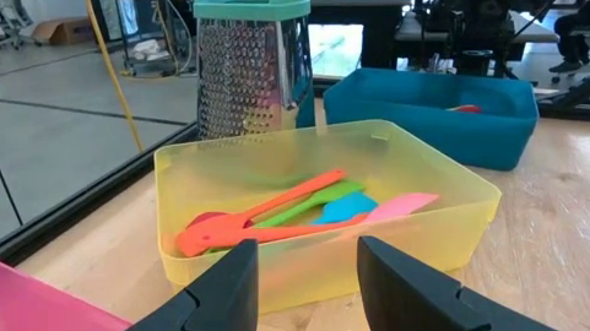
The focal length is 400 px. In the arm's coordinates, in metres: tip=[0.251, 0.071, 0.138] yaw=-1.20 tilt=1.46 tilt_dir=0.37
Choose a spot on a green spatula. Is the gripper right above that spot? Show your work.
Green spatula: at (328, 195)
Where the gripper would land: below the picture
Gap right in the picture ≈ 0.050 m
Gap up in the picture ≈ 0.269 m
Picture right, in the arm's axes = (cos(yaw), sin(yaw)) = (cos(-1.20), sin(-1.20)) = (0.362, -0.932)
Picture up, in the arm's axes = (-sin(yaw), cos(yaw)) = (0.932, 0.362)
Move = gap right * picture right + gap up * picture up = 0.050 * (0.362, -0.932) + 0.269 * (0.932, 0.362) = (0.269, 0.051) m
New position = tip + move = (0.251, 0.071) + (0.269, 0.051) = (0.520, 0.122) m
Distance to move = sqrt(0.269^2 + 0.051^2) = 0.274 m
Lined up (within 0.02 m)? 0.274 >= 0.02, so no
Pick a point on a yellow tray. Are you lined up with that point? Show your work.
Yellow tray: at (221, 175)
Where the gripper would land: below the picture
Gap right in the picture ≈ -0.059 m
Gap up in the picture ≈ 0.284 m
Picture right, in the arm's axes = (cos(yaw), sin(yaw)) = (cos(-1.20), sin(-1.20)) = (0.362, -0.932)
Picture up, in the arm's axes = (-sin(yaw), cos(yaw)) = (0.932, 0.362)
Move = gap right * picture right + gap up * picture up = -0.059 * (0.362, -0.932) + 0.284 * (0.932, 0.362) = (0.243, 0.158) m
New position = tip + move = (0.251, 0.071) + (0.243, 0.158) = (0.494, 0.229) m
Distance to move = sqrt(0.243^2 + 0.158^2) = 0.290 m
Lined up (within 0.02 m)? 0.290 >= 0.02, so no
